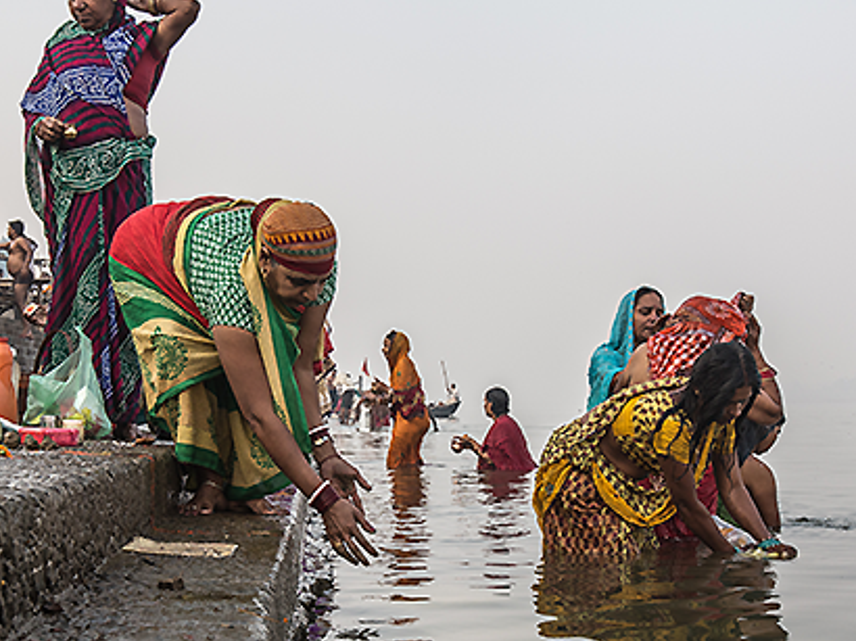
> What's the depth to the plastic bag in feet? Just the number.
15
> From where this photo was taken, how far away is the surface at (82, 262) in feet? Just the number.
16
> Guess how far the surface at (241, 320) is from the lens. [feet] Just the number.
12
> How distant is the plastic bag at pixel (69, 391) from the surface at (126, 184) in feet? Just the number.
3
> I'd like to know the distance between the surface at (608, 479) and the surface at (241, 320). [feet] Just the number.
5
